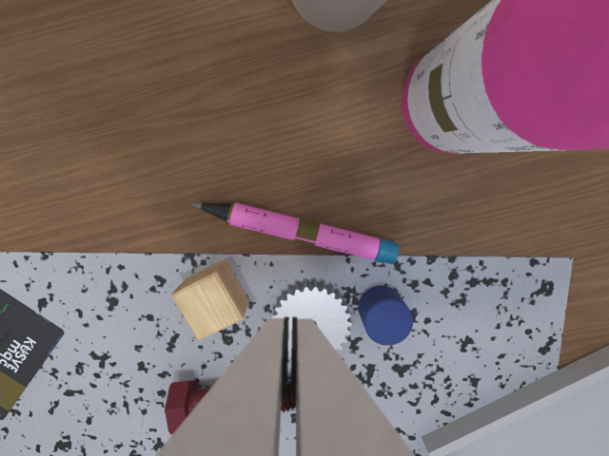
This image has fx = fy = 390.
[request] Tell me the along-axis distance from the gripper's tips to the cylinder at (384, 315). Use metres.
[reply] 0.102
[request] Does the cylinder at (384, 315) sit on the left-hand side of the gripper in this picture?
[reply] no
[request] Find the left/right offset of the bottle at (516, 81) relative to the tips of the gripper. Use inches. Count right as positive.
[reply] 2.8
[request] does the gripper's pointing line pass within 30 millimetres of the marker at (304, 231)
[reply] yes
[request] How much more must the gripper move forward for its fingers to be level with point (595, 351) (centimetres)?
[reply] 12.7
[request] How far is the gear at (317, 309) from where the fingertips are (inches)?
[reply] 4.7
